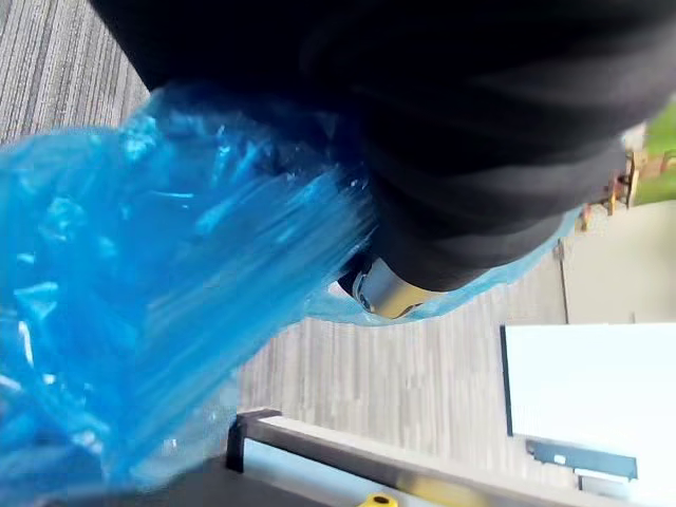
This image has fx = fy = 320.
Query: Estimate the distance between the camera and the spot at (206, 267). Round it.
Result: about 0.09 meters
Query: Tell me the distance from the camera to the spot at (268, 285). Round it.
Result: about 0.09 meters
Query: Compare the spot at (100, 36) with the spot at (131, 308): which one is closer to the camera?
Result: the spot at (131, 308)
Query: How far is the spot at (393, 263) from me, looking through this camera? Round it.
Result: about 0.09 meters
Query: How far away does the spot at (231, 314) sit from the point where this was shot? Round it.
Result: about 0.09 meters
